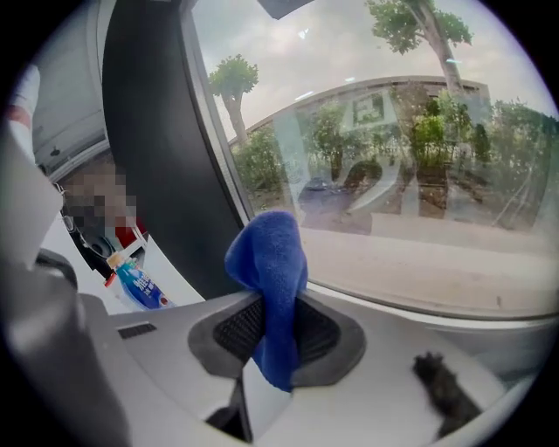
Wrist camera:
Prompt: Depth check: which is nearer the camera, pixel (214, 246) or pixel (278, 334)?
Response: pixel (278, 334)

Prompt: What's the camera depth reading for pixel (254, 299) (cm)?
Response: roughly 8.2 cm

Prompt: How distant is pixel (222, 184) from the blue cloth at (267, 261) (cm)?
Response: roughly 13.7 cm

